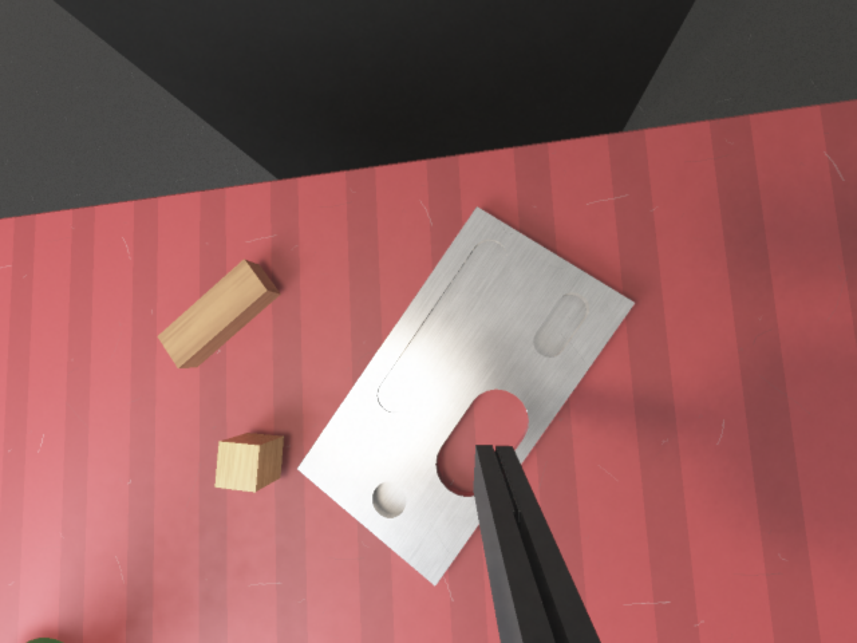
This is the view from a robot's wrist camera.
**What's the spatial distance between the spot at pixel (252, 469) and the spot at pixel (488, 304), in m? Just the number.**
0.176

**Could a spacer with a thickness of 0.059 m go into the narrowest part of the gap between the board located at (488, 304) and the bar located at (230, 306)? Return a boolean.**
true

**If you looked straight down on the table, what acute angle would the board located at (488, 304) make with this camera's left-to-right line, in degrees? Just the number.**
55

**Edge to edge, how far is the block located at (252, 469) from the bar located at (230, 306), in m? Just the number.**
0.061

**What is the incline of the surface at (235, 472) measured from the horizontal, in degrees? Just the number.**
0

